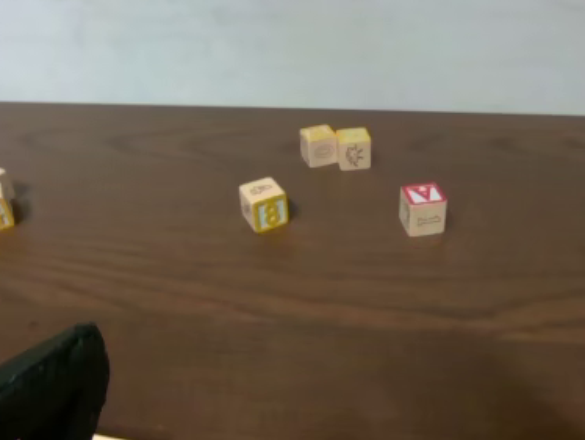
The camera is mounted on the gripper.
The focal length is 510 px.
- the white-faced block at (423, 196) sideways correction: right 6 cm
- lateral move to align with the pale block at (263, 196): left 7 cm
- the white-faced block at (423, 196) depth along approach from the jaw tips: 27 cm
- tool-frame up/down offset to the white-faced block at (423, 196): down 10 cm
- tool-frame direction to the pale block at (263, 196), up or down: down
